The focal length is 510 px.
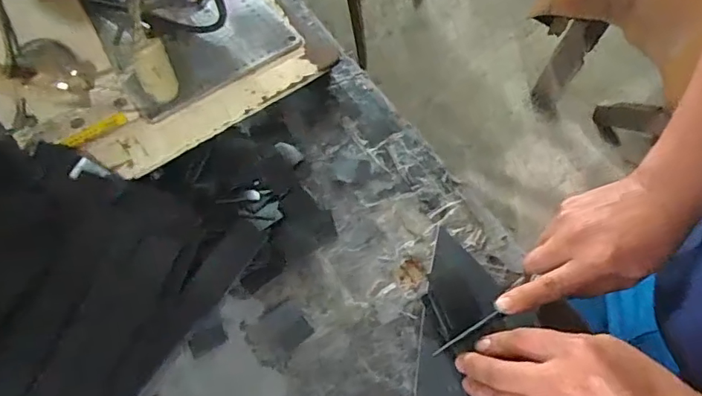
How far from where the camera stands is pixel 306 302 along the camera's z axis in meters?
0.423

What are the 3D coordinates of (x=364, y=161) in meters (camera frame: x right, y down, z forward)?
(0.013, -0.036, 0.501)

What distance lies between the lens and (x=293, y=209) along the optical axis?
46.2 cm

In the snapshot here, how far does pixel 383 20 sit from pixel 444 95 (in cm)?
40.1

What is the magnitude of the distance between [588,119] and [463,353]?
1316 mm

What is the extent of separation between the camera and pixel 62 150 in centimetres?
43.4

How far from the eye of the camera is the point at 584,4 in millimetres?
1137

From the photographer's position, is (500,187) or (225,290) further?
(500,187)

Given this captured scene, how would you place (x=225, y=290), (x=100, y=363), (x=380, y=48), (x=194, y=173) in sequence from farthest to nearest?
(x=380, y=48), (x=194, y=173), (x=225, y=290), (x=100, y=363)

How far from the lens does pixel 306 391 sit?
1.263ft

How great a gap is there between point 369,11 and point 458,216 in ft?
4.662

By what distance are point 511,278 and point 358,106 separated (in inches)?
9.20

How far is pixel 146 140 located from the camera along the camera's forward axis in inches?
18.21

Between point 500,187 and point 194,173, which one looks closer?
point 194,173

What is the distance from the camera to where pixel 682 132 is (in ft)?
1.211

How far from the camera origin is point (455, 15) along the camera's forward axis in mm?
1763

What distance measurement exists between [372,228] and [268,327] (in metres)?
0.127

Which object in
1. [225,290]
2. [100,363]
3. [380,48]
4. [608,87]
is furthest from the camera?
[380,48]

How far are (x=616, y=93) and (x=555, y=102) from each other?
17.7cm

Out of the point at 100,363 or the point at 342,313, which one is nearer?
the point at 100,363

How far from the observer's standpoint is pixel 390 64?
70.56 inches

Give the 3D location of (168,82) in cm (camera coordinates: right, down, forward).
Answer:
(-15.8, -10.0, 43.9)

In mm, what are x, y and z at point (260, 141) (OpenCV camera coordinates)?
(-89, -55, 500)
